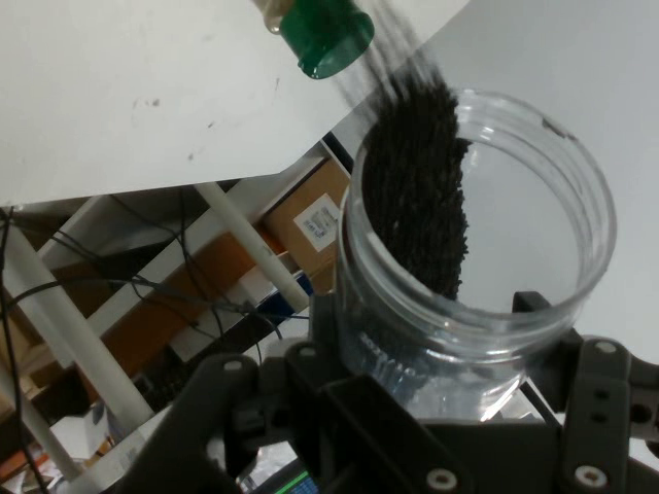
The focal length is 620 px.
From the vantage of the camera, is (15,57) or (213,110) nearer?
(15,57)

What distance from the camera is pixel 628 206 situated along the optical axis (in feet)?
3.319

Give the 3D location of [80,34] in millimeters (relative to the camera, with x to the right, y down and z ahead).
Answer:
(-126, -107, 316)

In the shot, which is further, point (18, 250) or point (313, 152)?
point (313, 152)

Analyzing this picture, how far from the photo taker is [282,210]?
1424mm

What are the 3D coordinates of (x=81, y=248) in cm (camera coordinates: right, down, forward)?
(-61.2, 0.6, 154.3)

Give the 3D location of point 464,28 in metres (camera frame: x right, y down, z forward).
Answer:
(0.219, -0.355, 1.022)

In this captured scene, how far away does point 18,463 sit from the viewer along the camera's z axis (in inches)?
71.45

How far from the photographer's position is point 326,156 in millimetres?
1360

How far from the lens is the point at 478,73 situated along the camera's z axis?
3.432 ft

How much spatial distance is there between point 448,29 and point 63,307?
733 millimetres

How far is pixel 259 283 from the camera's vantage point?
1344mm

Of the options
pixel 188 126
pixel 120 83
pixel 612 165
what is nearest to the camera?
pixel 120 83

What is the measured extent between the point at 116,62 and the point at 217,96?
0.134m

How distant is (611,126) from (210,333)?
91.5cm

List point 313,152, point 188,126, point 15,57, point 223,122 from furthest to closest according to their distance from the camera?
1. point 313,152
2. point 223,122
3. point 188,126
4. point 15,57

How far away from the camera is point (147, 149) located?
487mm

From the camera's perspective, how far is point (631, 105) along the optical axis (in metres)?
0.912

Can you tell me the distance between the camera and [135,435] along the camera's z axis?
2.409 ft

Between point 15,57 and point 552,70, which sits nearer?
point 15,57

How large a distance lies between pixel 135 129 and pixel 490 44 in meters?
0.729

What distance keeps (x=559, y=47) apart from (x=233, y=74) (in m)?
0.637

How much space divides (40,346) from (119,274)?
0.347 meters
